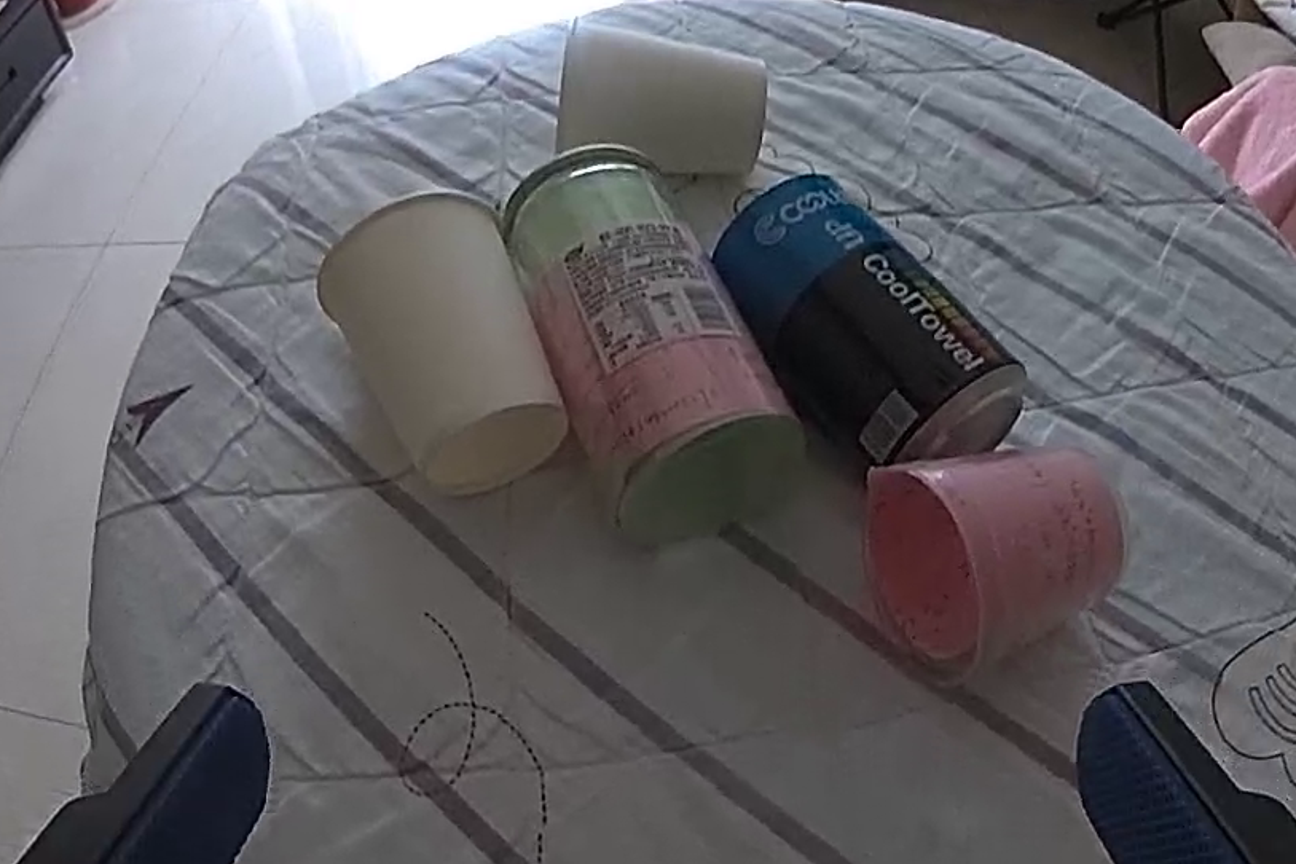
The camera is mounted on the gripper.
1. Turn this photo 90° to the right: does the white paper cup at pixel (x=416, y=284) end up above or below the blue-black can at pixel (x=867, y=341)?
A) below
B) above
B
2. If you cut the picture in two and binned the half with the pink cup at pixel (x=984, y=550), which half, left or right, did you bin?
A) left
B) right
B
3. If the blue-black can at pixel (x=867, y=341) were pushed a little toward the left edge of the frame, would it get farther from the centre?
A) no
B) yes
A
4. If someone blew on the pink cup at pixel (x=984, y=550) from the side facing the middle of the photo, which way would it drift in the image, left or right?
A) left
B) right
B
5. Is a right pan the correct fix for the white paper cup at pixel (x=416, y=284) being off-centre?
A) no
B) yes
A
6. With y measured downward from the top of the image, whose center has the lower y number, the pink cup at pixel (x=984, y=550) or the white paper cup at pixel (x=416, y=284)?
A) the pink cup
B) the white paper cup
B
